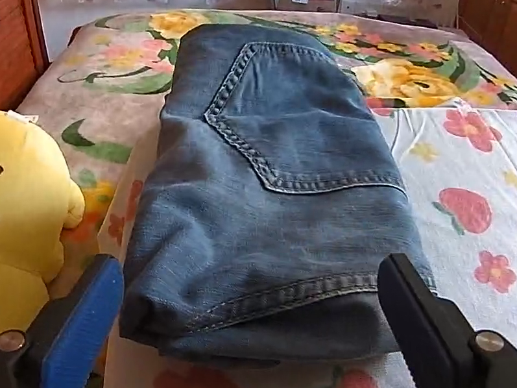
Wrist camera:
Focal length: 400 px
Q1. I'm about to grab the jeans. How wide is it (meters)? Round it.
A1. 0.15

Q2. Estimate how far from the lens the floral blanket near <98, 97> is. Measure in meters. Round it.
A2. 0.80

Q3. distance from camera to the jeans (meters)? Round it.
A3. 0.21

